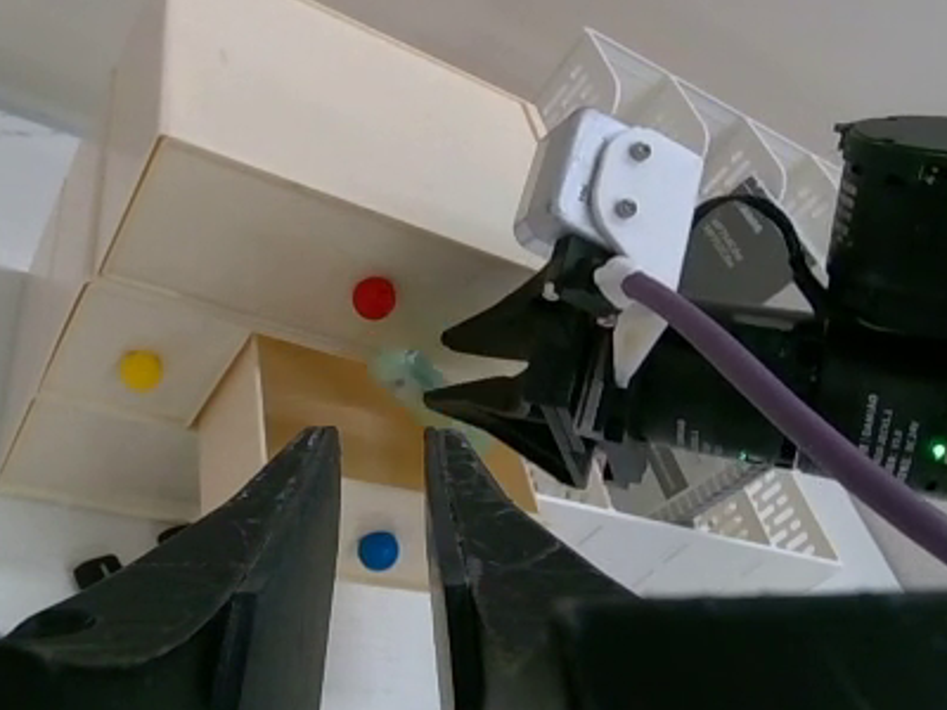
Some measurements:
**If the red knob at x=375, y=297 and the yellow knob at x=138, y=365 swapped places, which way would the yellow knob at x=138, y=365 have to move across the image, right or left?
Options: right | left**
right

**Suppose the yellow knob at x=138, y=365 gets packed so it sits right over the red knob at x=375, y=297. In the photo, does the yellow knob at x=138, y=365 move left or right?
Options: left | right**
right

